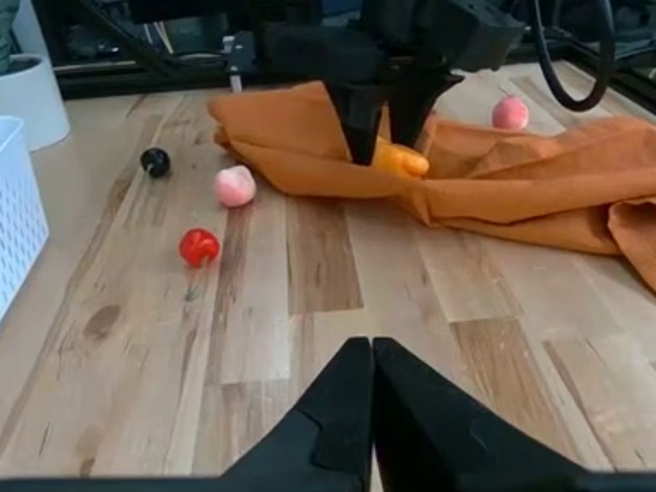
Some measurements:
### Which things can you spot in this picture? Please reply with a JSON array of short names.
["wooden tabletop", "cloth", "robot grippers", "small round objects", "yellow-orange object", "white perforated basket", "white pot", "black cable"]

### Give me the direct distance from the cloth located at <502, 201> to the surface at <31, 43>. (Unit: m) Tell me briefly.
About 0.56 m, straight-line.

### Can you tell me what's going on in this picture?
A black robot gripper reaches down to a yellow-orange object by a crumpled orange cloth on a wooden table, with a few small round objects nearby and another black gripper in the foreground.

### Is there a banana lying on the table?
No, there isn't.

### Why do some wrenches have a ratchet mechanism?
It lets you keep turning a fastener by swinging the handle back and forth without lifting the wrench off.

